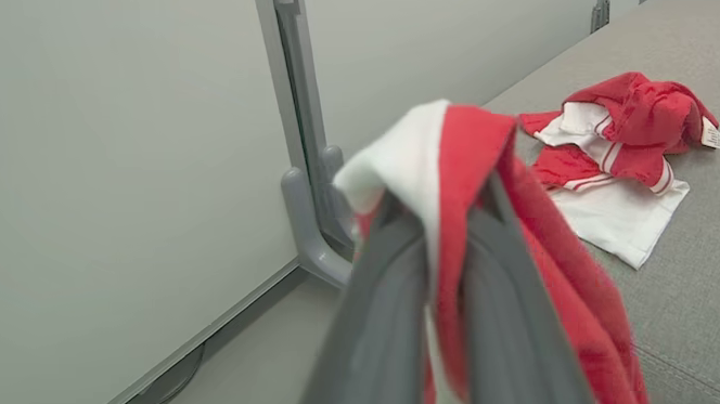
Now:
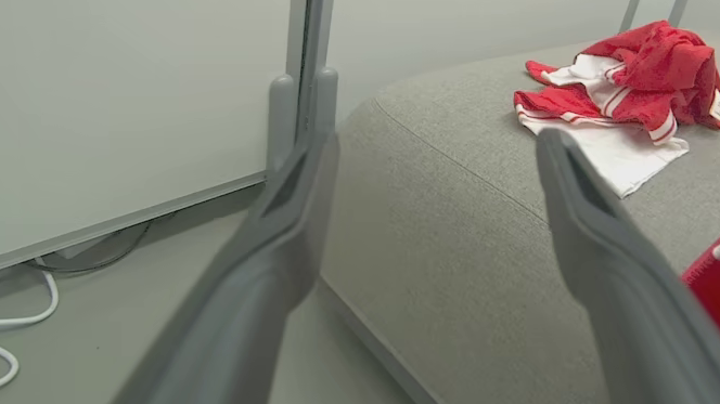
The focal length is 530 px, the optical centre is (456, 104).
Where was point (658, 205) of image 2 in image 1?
[673, 267]
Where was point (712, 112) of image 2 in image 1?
[704, 140]
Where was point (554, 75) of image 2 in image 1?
[546, 132]
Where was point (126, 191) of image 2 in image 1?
[177, 324]
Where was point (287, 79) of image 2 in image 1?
[295, 171]
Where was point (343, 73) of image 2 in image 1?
[343, 146]
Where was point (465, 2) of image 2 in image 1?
[442, 35]
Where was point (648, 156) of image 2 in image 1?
[654, 210]
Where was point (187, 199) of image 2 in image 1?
[233, 309]
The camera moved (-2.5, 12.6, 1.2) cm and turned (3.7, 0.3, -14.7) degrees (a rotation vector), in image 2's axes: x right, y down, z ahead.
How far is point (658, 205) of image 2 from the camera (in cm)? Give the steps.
In image 1: (673, 267)
Lens distortion: small
Without the rotation = (673, 267) rotated by (-3.7, -0.3, 14.7) degrees = (621, 356)
Disparity in y = 356 - 205 = 151 px
Pixels from centre = 356 - 104 = 252 px
Depth = (focal length · move down - pixels from centre · move ahead) / disparity = (530 · 12.6 - 252 · 1.2) / 151 = (6678 - 302.4) / 151 = 6375.6 / 151 = 42.2 cm
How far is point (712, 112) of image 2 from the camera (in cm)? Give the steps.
In image 1: (704, 140)
Lens distortion: small
Without the rotation = (704, 140) rotated by (-3.7, -0.3, 14.7) degrees = (681, 236)
Disparity in y = 236 - 112 = 124 px
Pixels from centre = 236 - 104 = 132 px
Depth = (focal length · move down - pixels from centre · move ahead) / disparity = (530 · 12.6 - 132 · 1.2) / 124 = (6678 - 158.4) / 124 = 6519.6 / 124 = 52.6 cm
